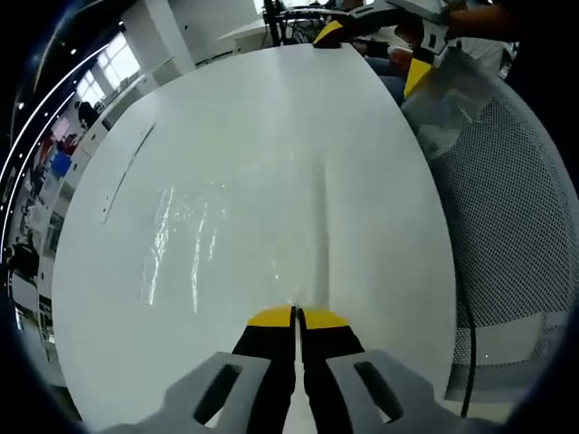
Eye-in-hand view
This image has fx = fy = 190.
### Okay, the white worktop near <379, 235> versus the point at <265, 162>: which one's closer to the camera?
white worktop near <379, 235>

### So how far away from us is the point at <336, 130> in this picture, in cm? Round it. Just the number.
25

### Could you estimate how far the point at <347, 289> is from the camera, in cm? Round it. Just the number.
16

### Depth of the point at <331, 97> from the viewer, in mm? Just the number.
292

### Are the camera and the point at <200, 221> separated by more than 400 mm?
no

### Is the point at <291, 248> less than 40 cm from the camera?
yes

